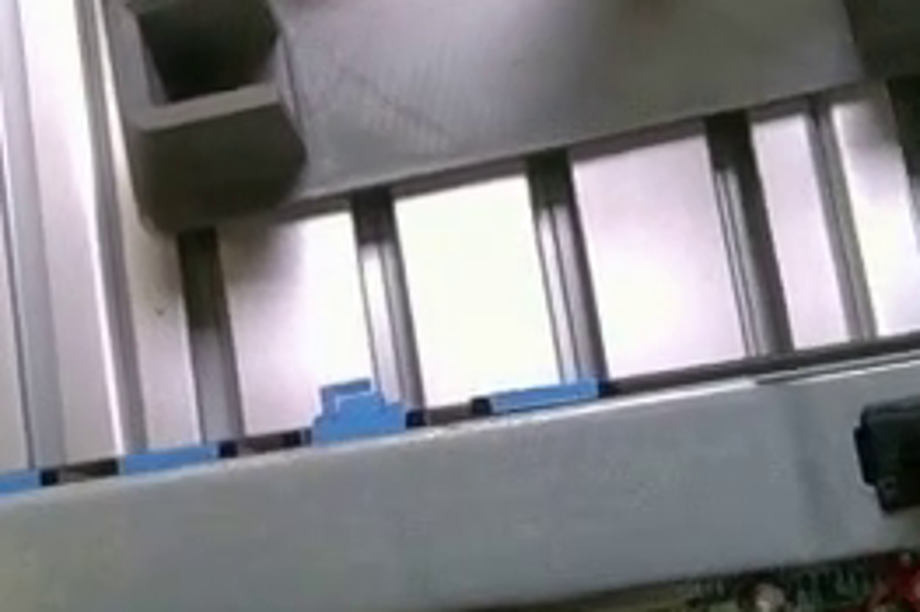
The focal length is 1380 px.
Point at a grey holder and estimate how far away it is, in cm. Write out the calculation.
Position in the image: (204, 96)
Edge pixels: (122, 110), (287, 79)
Apparent span = √((287 - 122)² + (110 - 79)²) = 168 px
Actual span ≈ 3.3 cm
Distance = focal length · actual span / apparent span = 1380 · 3.3 / 168 = 27.1 cm
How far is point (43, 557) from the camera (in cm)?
12.5
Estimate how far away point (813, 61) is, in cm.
29.6
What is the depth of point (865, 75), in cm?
29.6
